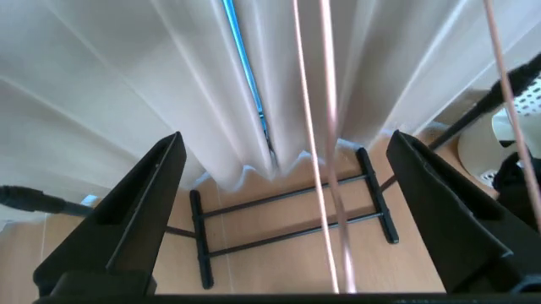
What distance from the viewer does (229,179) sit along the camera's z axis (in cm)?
115.4

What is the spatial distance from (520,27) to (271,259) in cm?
101.8

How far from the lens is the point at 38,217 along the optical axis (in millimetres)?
1235

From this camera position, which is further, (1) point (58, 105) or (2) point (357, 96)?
(2) point (357, 96)

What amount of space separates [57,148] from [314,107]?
0.74 m

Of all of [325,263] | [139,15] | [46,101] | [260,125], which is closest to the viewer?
[139,15]

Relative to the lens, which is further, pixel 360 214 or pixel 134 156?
pixel 360 214

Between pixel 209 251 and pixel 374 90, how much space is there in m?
0.88

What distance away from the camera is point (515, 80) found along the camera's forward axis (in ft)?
1.21

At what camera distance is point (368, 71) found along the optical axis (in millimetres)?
745

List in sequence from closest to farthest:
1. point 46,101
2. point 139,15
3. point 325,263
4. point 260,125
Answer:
point 139,15 → point 46,101 → point 260,125 → point 325,263

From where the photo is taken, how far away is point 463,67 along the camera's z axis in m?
0.74

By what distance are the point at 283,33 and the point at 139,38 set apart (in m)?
0.27

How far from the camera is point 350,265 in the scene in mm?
1030

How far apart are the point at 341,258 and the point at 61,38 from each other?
1061 mm

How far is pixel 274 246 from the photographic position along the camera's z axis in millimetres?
1121

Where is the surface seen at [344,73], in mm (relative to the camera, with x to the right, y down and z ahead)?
(188, -194, 670)

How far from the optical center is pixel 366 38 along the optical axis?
2.131 ft

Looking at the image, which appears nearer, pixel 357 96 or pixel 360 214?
pixel 357 96

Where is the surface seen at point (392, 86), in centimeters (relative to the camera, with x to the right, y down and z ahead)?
(34.2, -18.1, 75.0)

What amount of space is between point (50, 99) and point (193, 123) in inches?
12.46

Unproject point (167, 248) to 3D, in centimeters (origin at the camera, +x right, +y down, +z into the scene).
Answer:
(-41.9, 40.6, 115.7)

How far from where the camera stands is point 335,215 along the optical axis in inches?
44.53
